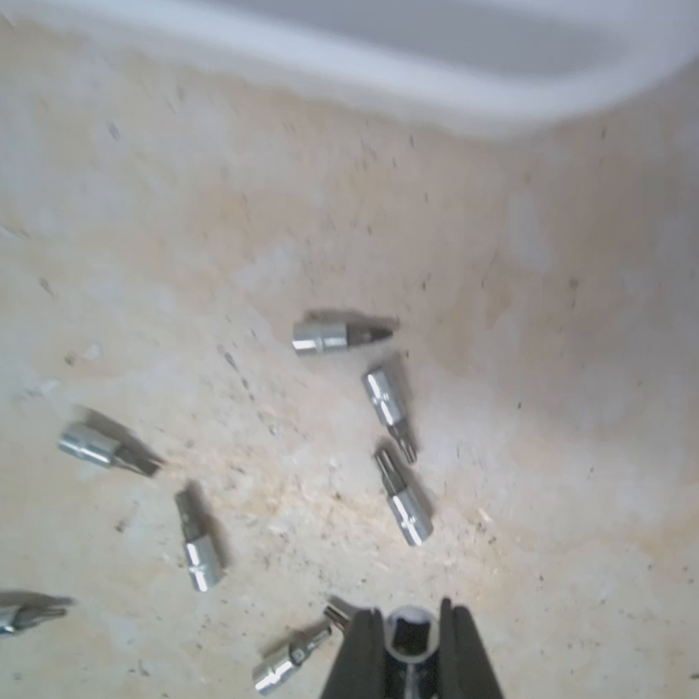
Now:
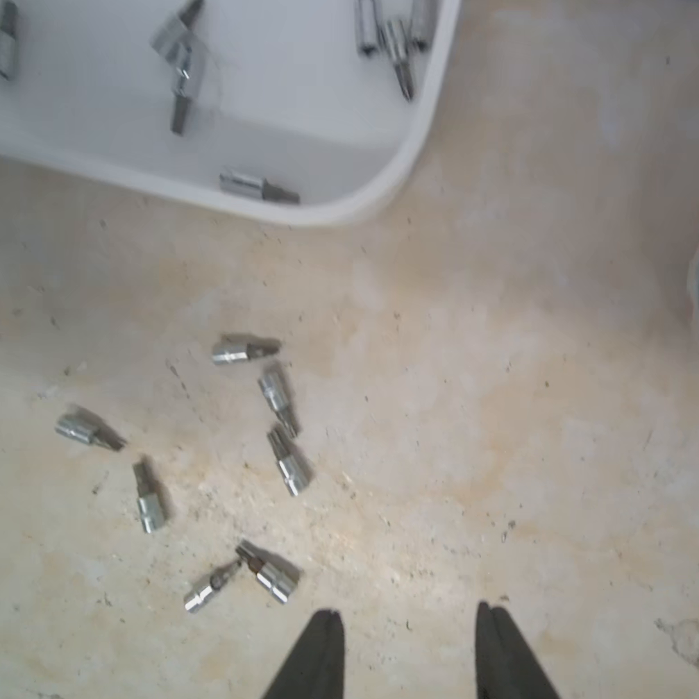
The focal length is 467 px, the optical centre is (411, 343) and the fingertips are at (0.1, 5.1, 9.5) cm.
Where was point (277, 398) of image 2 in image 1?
[391, 407]
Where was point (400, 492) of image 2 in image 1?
[560, 537]
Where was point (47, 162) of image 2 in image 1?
out of view
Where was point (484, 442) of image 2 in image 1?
[690, 471]
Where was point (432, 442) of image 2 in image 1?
[613, 469]
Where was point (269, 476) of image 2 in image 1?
[372, 512]
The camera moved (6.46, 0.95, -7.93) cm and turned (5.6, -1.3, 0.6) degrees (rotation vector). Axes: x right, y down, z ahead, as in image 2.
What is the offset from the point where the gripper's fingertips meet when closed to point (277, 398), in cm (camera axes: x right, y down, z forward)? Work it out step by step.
Same point in image 1: (391, 407)
Lens distortion: small
Without the rotation = (391, 407) rotated by (-5.6, 1.3, -0.6) degrees = (402, 454)
Shift in x = 402 - 277 = 125 px
Pixels from centre = 402 - 411 = -9 px
Depth = (focal length * move right - pixels from centre * move ahead) / shift = (467 * 6.46 - (-9) * (-7.93)) / 125 = (3016.82 - 71.37) / 125 = 2945.45 / 125 = 23.6 cm
Right of the camera ~ -6.8 cm
Down from the camera ~ 2.6 cm
Offset = (right, down, depth) - fingertips = (-6.8, 2.6, 23.6) - (0.1, 5.1, 9.5) = (-6.9, -2.5, 14.1) cm
Between the fingers? no
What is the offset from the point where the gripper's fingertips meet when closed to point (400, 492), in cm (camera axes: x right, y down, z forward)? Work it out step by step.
Same point in image 1: (560, 537)
Lens distortion: small
Without the rotation = (560, 537) rotated by (-5.6, 1.3, -0.6) degrees = (582, 593)
Shift in x = 582 - 400 = 182 px
Pixels from centre = 582 - 411 = 171 px
Depth = (focal length * move right - pixels from centre * move ahead) / shift = (467 * 6.46 - 171 * (-7.93)) / 182 = (3016.82 - (-1356.03)) / 182 = 4372.85 / 182 = 24.0 cm
Right of the camera ~ -0.6 cm
Down from the camera ~ 7.1 cm
Offset = (right, down, depth) - fingertips = (-0.6, 7.1, 24.0) - (0.1, 5.1, 9.5) = (-0.7, 2.0, 14.5) cm
Between the fingers? no
